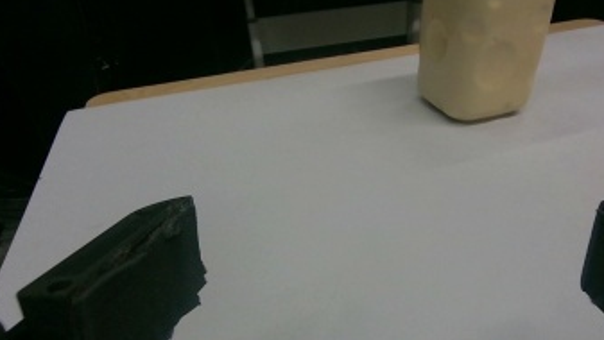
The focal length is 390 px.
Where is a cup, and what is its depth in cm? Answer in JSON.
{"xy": [483, 47], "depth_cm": 28.8}
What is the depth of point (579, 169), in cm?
27.6
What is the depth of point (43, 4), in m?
1.165
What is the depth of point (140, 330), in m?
0.066
